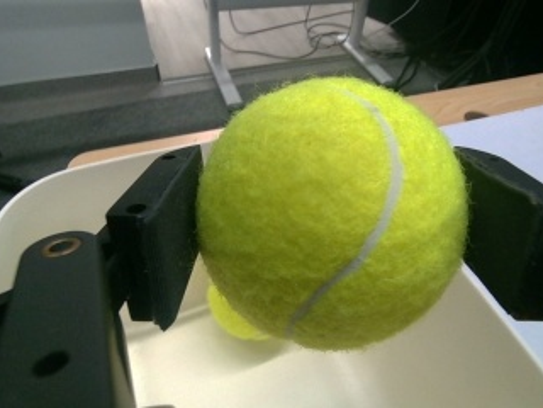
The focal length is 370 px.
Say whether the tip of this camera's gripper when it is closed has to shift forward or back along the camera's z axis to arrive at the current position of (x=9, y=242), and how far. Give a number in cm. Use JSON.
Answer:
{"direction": "forward", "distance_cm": 5.9}

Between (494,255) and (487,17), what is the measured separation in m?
1.84

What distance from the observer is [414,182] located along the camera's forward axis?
0.08 m

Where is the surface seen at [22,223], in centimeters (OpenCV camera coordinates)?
(-11.2, 0.9, 17.6)

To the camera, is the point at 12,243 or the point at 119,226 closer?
the point at 119,226

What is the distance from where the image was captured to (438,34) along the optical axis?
68.80 inches

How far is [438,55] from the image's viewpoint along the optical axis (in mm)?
1819

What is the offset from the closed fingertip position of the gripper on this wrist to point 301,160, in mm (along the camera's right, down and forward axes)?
(-7, -4, -30)

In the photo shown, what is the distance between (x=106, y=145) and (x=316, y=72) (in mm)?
1085

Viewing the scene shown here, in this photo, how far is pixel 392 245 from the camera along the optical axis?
75 millimetres

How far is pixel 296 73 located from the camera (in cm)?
187.8

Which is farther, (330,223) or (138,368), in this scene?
(138,368)

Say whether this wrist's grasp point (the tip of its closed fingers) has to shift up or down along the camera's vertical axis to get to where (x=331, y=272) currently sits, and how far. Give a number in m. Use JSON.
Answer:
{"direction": "down", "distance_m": 0.019}

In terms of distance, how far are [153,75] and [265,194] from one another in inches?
71.05

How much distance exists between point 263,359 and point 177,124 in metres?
1.39

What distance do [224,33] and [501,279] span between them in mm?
2286

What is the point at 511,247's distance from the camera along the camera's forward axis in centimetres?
8.0

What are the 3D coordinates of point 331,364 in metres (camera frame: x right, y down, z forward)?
(0.045, 0.119, 0.270)

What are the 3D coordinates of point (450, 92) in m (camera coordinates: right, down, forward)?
(0.291, -0.181, 0.574)

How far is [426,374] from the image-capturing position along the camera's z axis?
0.20 m

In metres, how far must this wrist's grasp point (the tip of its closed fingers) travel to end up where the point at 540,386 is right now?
0.12

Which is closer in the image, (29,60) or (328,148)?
(328,148)

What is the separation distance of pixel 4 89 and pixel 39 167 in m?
0.45

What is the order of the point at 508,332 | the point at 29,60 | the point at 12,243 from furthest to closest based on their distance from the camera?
the point at 29,60 > the point at 12,243 > the point at 508,332

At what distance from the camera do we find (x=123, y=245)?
0.08 m

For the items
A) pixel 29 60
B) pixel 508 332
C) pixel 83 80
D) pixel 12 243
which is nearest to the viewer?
pixel 508 332

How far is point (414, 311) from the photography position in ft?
0.27
